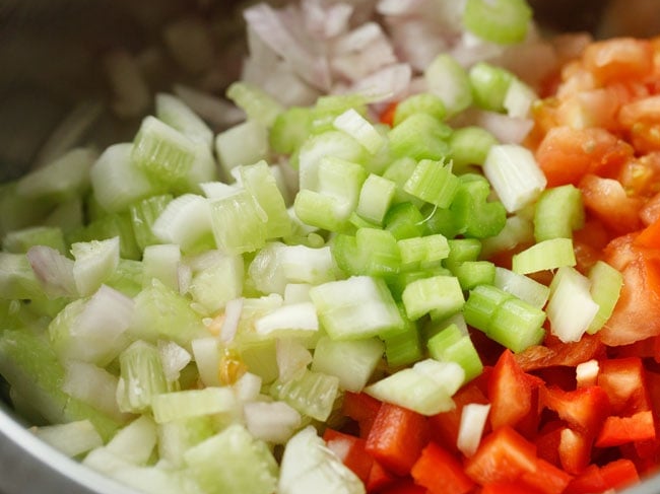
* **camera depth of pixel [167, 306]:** 223 mm
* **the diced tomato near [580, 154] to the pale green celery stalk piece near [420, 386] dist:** 63 mm
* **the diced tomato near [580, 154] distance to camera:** 247 mm
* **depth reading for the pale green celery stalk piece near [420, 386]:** 212 mm
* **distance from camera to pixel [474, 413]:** 210 mm
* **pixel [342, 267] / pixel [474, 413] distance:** 38 mm
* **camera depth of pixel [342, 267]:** 228 mm
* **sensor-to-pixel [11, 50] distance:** 256 mm
